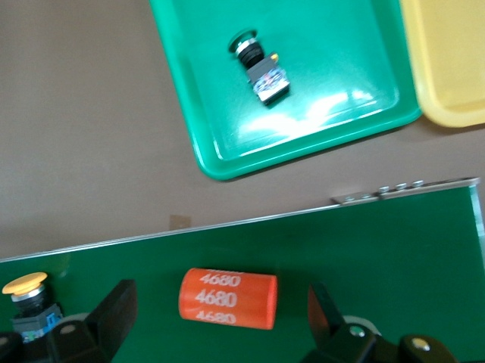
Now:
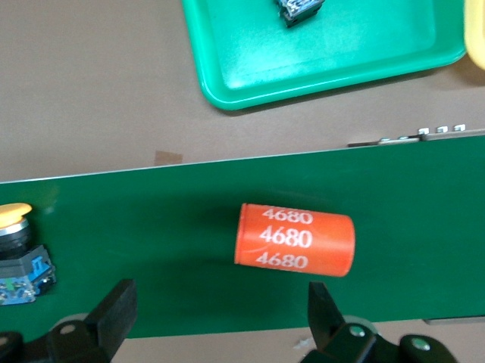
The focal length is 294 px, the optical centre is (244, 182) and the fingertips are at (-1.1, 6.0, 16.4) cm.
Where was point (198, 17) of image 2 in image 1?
[191, 108]
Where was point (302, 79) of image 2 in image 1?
[281, 148]
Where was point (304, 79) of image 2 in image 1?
[283, 148]
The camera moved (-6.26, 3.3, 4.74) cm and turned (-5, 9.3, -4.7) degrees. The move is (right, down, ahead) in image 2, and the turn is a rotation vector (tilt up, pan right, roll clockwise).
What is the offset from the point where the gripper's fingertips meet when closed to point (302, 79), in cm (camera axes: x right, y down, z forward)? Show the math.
Same point in image 1: (281, 148)
Lens distortion: small
Corrected for the turn = (281, 148) rotated by (5, -9.3, 4.7) degrees = (237, 123)
Shift in x = 237 − 302 = -65 px
Pixels from centre = 237 − 244 = -7 px
Depth = (focal length × move right − pixels from centre × move ahead) / shift = (294 × (-6.26) − (-7) × 4.74) / (-65) = (-1840.44 − (-33.18)) / (-65) = -1807.26 / (-65) = 27.8 cm
Right of the camera = (x − centre x) × depth / focal length = (302 − 244) × 27.8 / 294 = 5.5 cm
Down from the camera = (y − centre y) × depth / focal length = (79 − 182) × 27.8 / 294 = -9.7 cm
Offset = (right, down, depth) − fingertips = (5.5, -9.7, 27.8) − (-1.1, 6.0, 16.4) = (6.6, -15.7, 11.4) cm
Is that point where the fingertips would close? no
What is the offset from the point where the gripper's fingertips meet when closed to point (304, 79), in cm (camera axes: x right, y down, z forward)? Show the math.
Same point in image 1: (283, 148)
Lens distortion: small
Corrected for the turn = (283, 148) rotated by (5, -9.3, 4.7) degrees = (239, 123)
Shift in x = 239 − 304 = -65 px
Pixels from centre = 239 − 244 = -5 px
Depth = (focal length × move right − pixels from centre × move ahead) / shift = (294 × (-6.26) − (-5) × 4.74) / (-65) = (-1840.44 − (-23.7)) / (-65) = -1816.74 / (-65) = 27.9 cm
Right of the camera = (x − centre x) × depth / focal length = (304 − 244) × 27.9 / 294 = 5.7 cm
Down from the camera = (y − centre y) × depth / focal length = (79 − 182) × 27.9 / 294 = -9.8 cm
Offset = (right, down, depth) − fingertips = (5.7, -9.8, 27.9) − (-1.1, 6.0, 16.4) = (6.8, -15.8, 11.5) cm
Is that point where the fingertips would close? no
